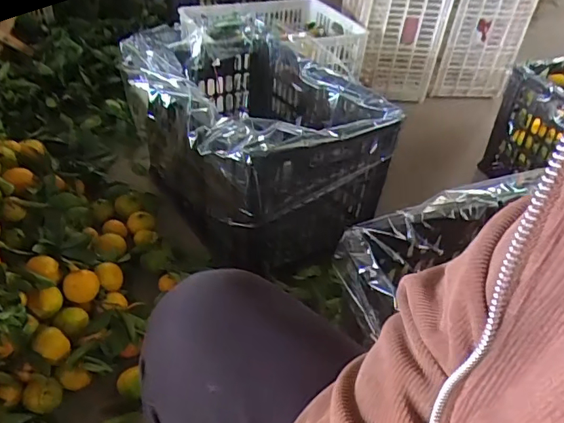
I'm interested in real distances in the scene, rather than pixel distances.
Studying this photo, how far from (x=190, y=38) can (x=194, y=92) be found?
122 millimetres

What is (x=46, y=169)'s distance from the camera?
0.982m

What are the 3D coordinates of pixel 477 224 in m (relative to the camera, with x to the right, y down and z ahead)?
(0.292, 0.020, 0.749)

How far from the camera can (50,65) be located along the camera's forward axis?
4.408 feet

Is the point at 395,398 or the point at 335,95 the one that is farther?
the point at 335,95

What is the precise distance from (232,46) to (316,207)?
1.434ft

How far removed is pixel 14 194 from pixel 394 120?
68.2 cm

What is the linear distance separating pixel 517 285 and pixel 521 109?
3.727 feet

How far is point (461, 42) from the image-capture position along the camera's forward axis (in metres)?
1.425

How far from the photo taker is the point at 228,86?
1172mm

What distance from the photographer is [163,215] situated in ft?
3.555

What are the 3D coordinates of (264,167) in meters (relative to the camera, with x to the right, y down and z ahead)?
(-0.027, -0.070, 0.793)

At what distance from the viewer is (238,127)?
837mm

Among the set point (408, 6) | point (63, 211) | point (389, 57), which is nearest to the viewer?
point (63, 211)

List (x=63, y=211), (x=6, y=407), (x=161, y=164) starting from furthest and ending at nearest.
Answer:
(x=161, y=164), (x=63, y=211), (x=6, y=407)

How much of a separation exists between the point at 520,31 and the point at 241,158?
1.060 m

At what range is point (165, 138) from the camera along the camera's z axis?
40.39 inches

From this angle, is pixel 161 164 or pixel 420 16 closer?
pixel 161 164

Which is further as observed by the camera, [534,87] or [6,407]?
[534,87]

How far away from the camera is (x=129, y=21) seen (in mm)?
1594

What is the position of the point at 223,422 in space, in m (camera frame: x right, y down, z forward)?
(-0.040, 0.145, 0.345)

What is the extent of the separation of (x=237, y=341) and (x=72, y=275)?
0.548m

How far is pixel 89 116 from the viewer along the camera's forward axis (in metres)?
1.302
